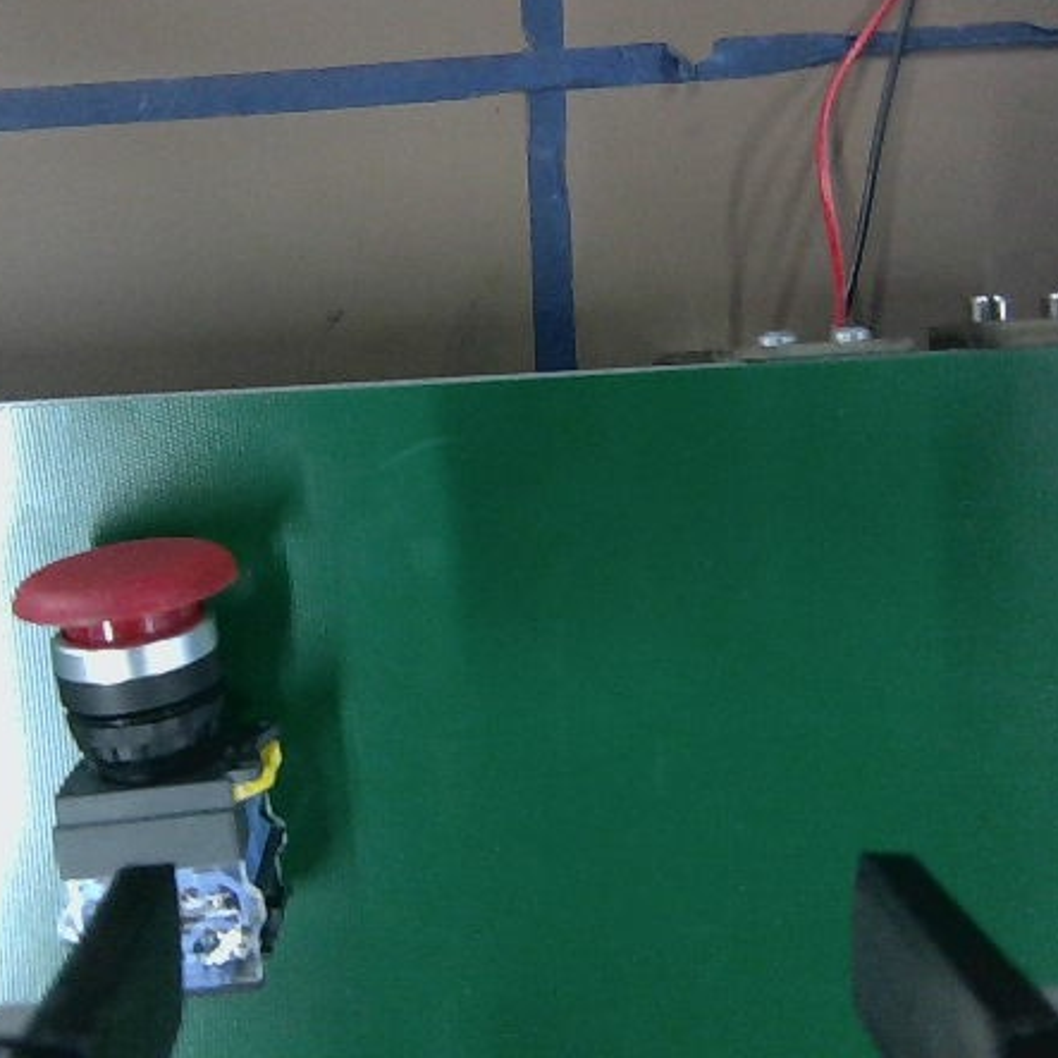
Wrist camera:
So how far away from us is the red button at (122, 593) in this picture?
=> 197 millimetres
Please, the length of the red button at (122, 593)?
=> 39 millimetres
